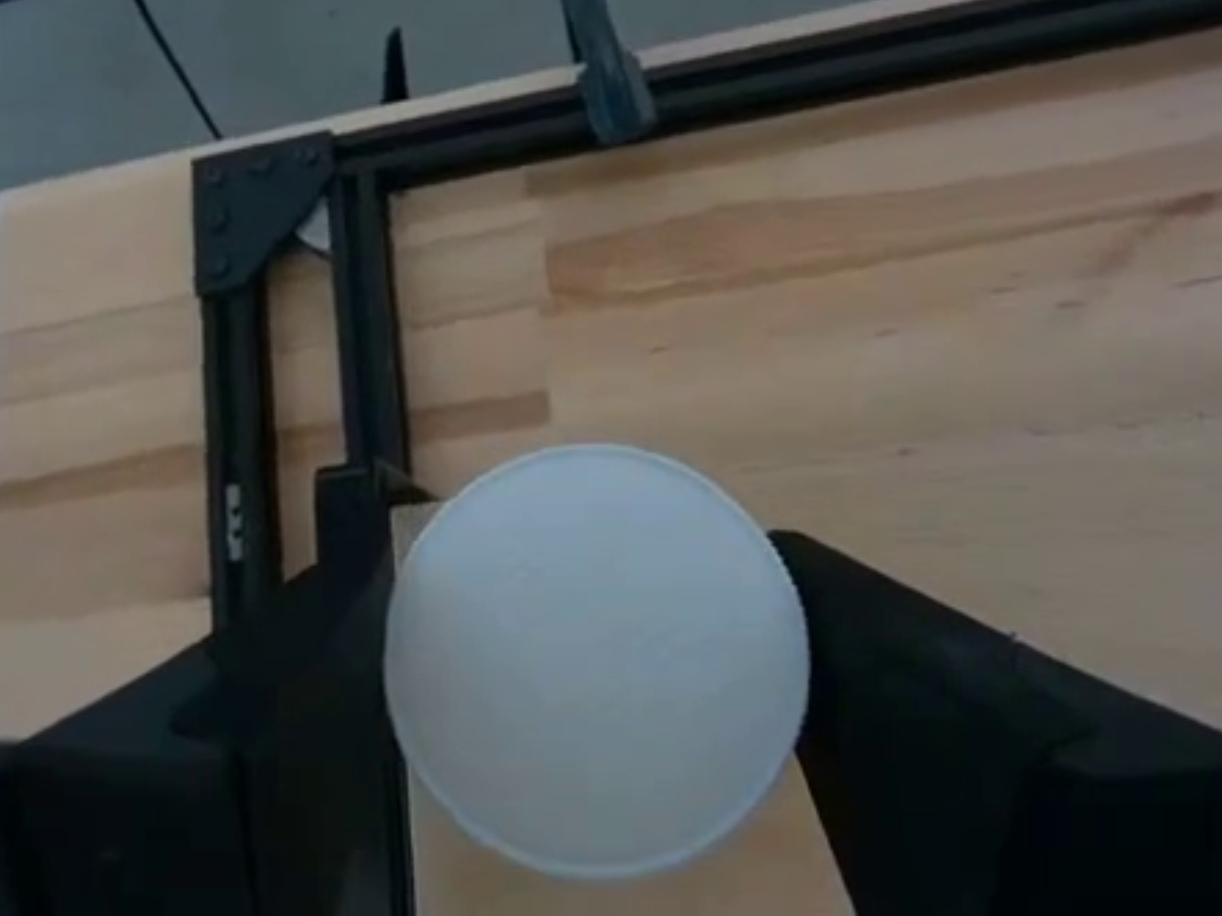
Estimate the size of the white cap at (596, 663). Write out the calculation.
Real size: about 4.4 cm
Endpoints: (442, 509), (747, 813)
Size in pixels = sqrt((747 - 442)^2 + (813 - 509)^2) = 431 px
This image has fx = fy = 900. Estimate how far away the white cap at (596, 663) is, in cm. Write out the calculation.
Distance from the camera = focal length * real size / size in pixels = 900 * 4.4 / 431 = 9.2 cm
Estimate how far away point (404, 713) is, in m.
0.094
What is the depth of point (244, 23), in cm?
145.8
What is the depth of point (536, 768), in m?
0.092
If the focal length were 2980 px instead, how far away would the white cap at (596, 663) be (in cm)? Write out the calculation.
Distance from the camera = focal length * real size / size in pixels = 2980 * 4.4 / 431 = 30.4 cm
